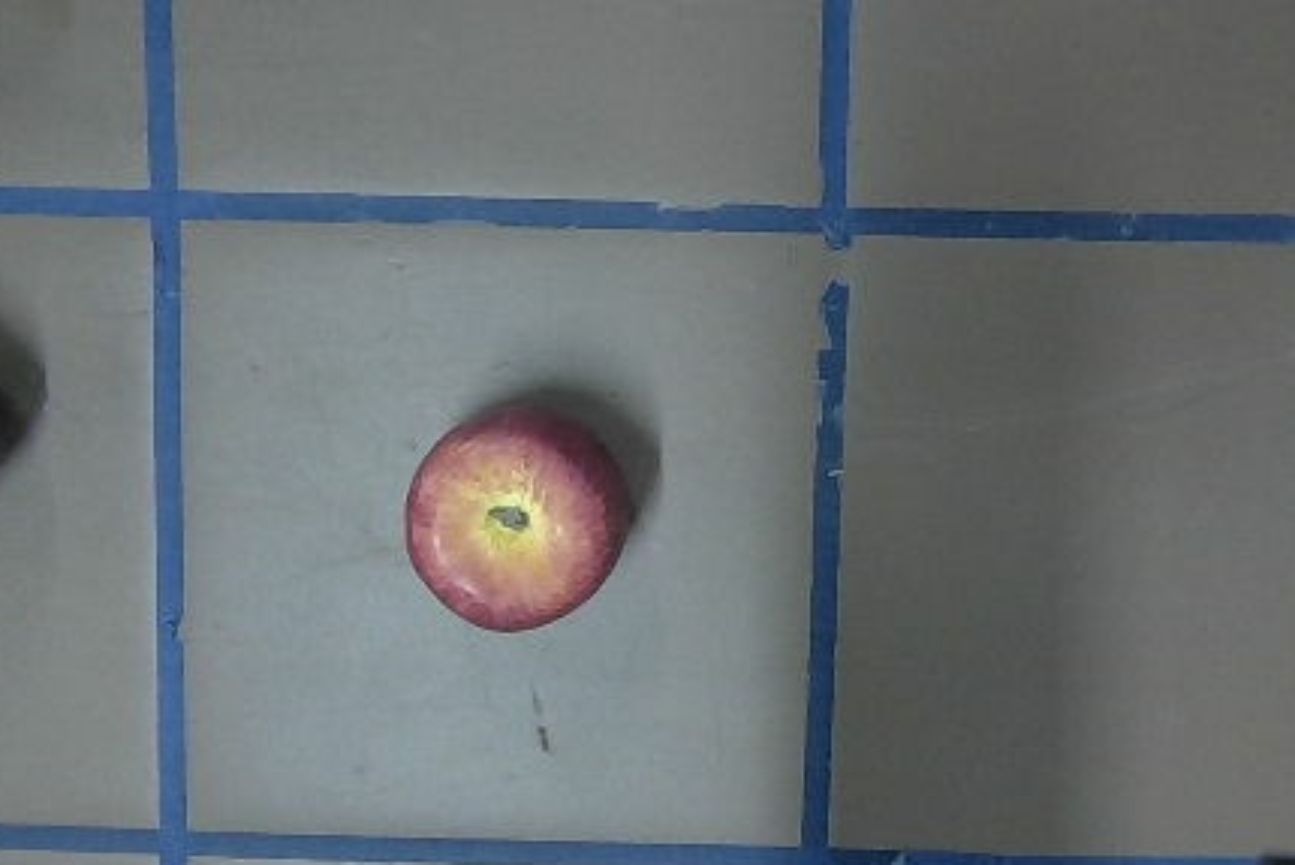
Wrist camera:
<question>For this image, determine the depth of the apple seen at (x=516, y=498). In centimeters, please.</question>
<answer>44.9 centimeters from the camera.</answer>
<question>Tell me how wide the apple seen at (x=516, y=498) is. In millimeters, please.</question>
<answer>Maybe 73 millimeters.</answer>
